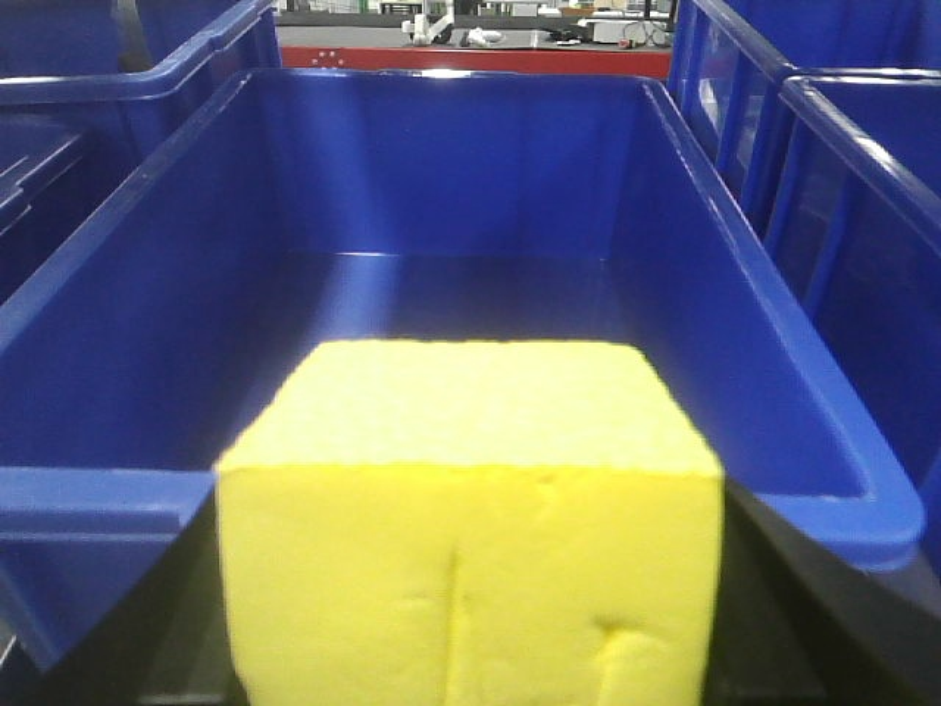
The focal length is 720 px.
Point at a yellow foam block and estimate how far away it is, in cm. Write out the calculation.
Position in the image: (462, 522)
Endpoints: (219, 523), (719, 523)
Apparent size = 719 − 219 = 500 px
Physical size ≈ 5.4 cm
Distance = focal length × physical size ÷ apparent size = 720 × 5.4 ÷ 500 = 7.8 cm
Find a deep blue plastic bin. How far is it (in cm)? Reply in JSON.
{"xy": [854, 231], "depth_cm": 51.9}
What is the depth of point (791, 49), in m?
1.017
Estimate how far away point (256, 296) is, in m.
0.613
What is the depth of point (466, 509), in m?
0.075
